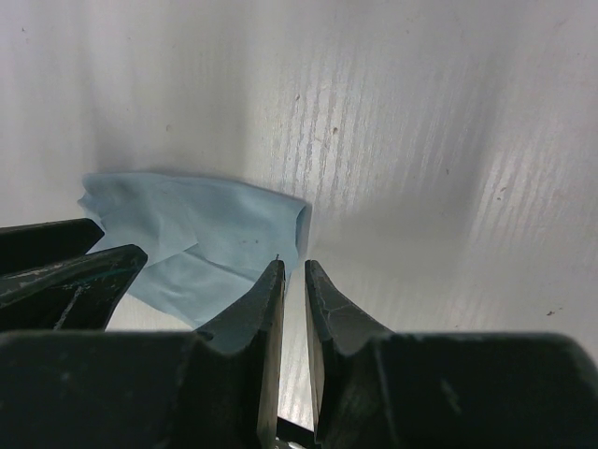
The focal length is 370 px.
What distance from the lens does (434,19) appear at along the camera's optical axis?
12.3 cm

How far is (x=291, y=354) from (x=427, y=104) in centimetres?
13.5

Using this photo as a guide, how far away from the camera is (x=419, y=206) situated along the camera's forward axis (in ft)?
0.467

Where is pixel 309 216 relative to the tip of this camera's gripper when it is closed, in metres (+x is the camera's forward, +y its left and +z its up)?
(0.013, -0.007, 0.021)

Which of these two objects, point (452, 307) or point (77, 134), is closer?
point (452, 307)

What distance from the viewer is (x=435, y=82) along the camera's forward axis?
12.8 cm

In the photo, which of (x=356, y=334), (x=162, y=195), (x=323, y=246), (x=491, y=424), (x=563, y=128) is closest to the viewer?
(x=491, y=424)

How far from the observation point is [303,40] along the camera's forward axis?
142mm

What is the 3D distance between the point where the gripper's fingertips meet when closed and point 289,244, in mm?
22

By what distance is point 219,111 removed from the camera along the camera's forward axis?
0.165 meters

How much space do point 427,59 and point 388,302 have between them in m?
0.098

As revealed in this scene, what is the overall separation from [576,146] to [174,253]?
7.23 inches

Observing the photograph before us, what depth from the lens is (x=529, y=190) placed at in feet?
0.415

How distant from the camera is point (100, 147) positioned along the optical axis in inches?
7.83

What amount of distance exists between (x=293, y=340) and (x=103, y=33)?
7.06 inches

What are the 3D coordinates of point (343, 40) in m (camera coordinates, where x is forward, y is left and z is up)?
(0.136, -0.017, 0.069)

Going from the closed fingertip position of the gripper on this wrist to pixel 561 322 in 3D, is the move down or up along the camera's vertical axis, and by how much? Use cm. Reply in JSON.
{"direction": "down", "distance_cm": 1.9}

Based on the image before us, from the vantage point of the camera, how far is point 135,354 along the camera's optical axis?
1.31 inches

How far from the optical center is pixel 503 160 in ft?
0.417

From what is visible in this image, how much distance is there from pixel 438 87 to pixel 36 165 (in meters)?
0.233

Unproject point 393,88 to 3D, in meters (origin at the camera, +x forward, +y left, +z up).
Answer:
(0.134, -0.035, 0.051)

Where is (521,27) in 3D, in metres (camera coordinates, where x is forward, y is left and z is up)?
(0.115, -0.071, 0.063)

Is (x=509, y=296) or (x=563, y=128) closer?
(x=563, y=128)

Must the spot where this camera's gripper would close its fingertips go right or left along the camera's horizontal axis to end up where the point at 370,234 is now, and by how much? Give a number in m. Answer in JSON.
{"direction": "right", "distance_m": 0.032}

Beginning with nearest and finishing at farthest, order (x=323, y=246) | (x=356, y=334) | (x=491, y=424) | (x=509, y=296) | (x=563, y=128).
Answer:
1. (x=491, y=424)
2. (x=356, y=334)
3. (x=563, y=128)
4. (x=509, y=296)
5. (x=323, y=246)

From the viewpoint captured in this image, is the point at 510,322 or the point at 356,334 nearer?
the point at 356,334

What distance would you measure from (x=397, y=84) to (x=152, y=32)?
115 mm
